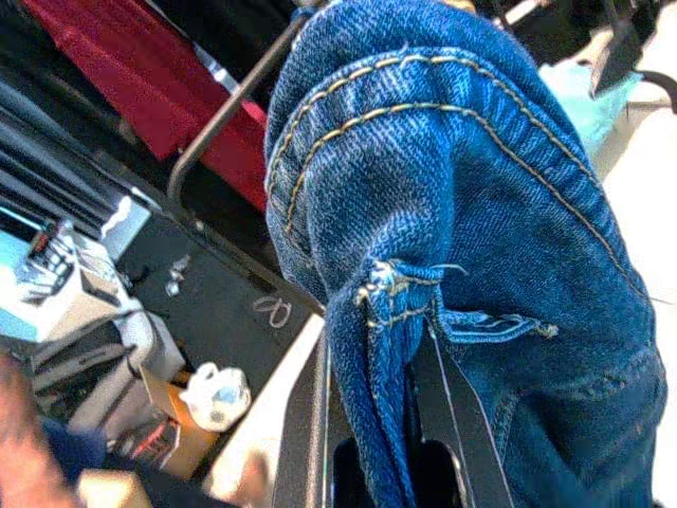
How far does the camera sit from the spot at (201, 116)? Around 0.804 m
Camera distance of the spot at (541, 224)? Around 0.092 m
Is the spot at (342, 207) more distant from the camera than 0.2 m? Return a boolean. False
